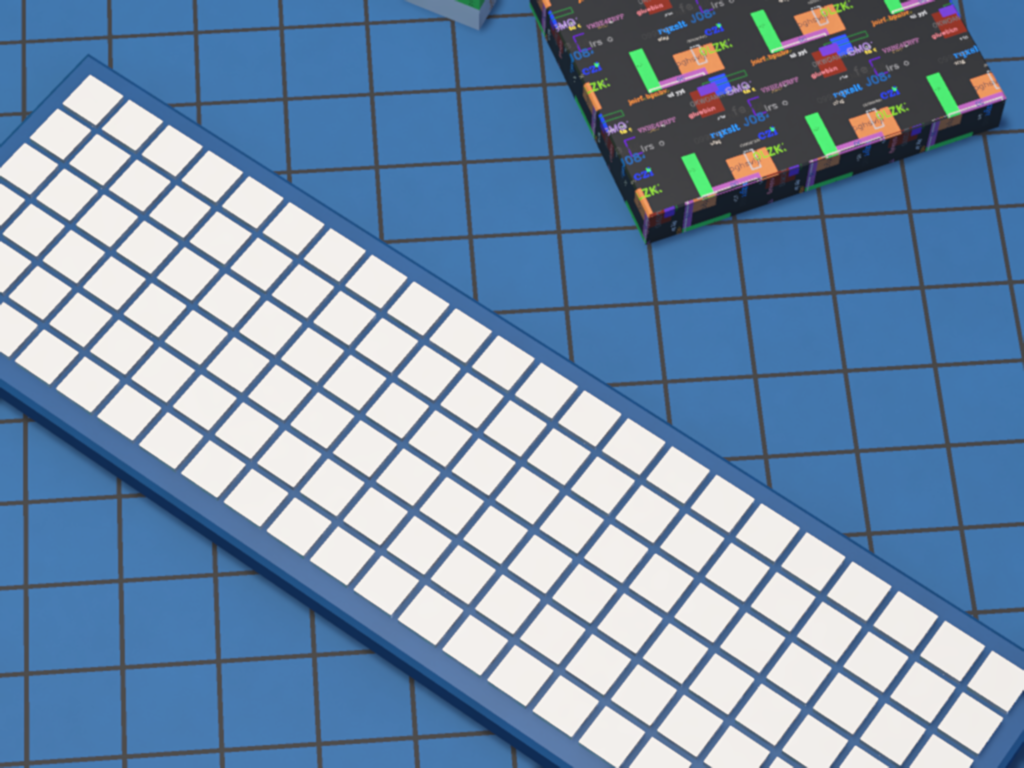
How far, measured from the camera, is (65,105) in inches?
46.27

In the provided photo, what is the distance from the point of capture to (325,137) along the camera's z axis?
1.190 m

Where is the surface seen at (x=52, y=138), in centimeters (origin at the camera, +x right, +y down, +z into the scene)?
(-17.1, -9.1, 116.8)

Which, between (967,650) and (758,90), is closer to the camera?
(967,650)

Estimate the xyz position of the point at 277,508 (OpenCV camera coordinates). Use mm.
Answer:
(-82, 44, 1098)

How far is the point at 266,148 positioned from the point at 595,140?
125 millimetres

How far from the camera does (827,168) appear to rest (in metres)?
1.173

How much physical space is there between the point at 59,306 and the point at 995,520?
345 millimetres

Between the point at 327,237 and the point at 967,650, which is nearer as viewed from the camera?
the point at 967,650

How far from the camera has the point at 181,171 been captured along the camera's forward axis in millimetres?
1163

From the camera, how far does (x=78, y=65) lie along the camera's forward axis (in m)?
1.188

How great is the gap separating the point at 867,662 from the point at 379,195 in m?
0.261

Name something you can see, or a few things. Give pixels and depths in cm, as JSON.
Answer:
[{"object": "keyboard", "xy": [452, 473], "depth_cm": 110.5}]

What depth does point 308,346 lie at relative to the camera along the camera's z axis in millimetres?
1127

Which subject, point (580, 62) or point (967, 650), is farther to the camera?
point (580, 62)

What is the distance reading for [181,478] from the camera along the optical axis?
43.47 inches

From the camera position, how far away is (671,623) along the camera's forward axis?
108.1cm

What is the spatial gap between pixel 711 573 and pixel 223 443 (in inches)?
7.03
